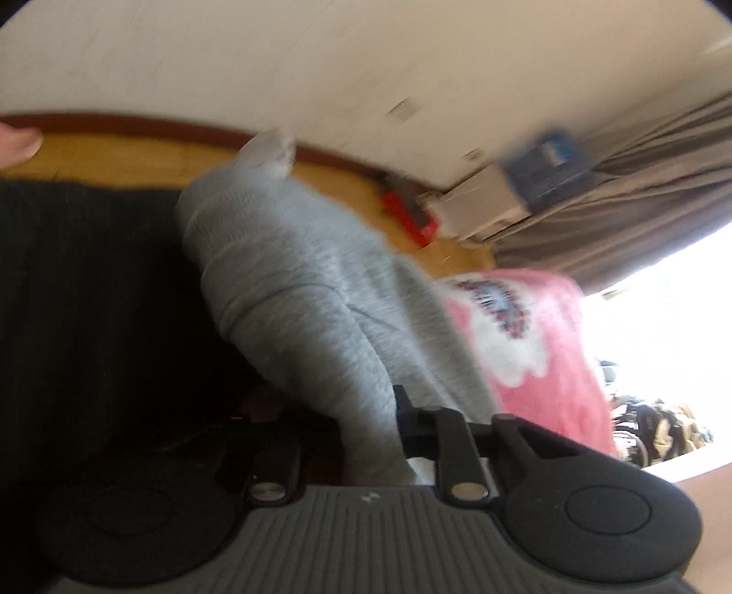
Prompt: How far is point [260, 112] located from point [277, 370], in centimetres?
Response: Around 89.0 centimetres, point to point.

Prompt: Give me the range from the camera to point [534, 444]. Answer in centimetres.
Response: Its depth is about 7.4 centimetres.

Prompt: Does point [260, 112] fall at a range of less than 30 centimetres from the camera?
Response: no

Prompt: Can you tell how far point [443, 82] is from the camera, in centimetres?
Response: Roughly 85.4 centimetres from the viewpoint.

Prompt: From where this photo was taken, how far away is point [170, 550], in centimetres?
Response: It's roughly 3.7 centimetres from the lens.

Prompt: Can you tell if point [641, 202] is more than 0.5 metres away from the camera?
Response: yes

